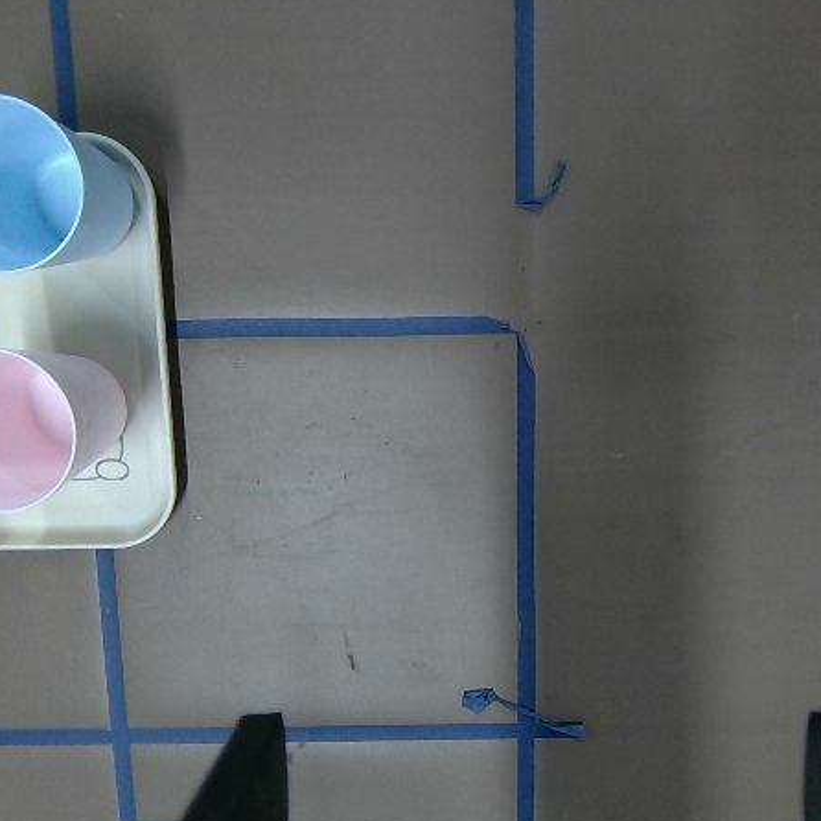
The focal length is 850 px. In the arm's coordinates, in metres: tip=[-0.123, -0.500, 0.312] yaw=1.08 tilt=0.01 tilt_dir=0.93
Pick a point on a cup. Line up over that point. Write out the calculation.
Cup: at (13, 194)
Going straight down, the gripper lands at: (506, 460)
Gap right in the image ≈ -0.250 m
Gap up in the image ≈ 0.149 m
Image right, in the arm's axes = (cos(yaw), sin(yaw)) = (cos(1.08), sin(1.08)) = (0.471, 0.882)
Image up, in the arm's axes = (-sin(yaw), cos(yaw)) = (-0.882, 0.471)
Move = gap right × image right + gap up × image up = -0.250 × (0.471, 0.882) + 0.149 × (-0.882, 0.471) = (-0.249, -0.150) m
Target = tip + move = (-0.123, -0.500) + (-0.249, -0.150) = (-0.372, -0.650) m
Length of the move = √((-0.249)² + (-0.150)²) = 0.291 m
Lined up to begin with (within 0.02 m)? 0.291 ≥ 0.02, so no
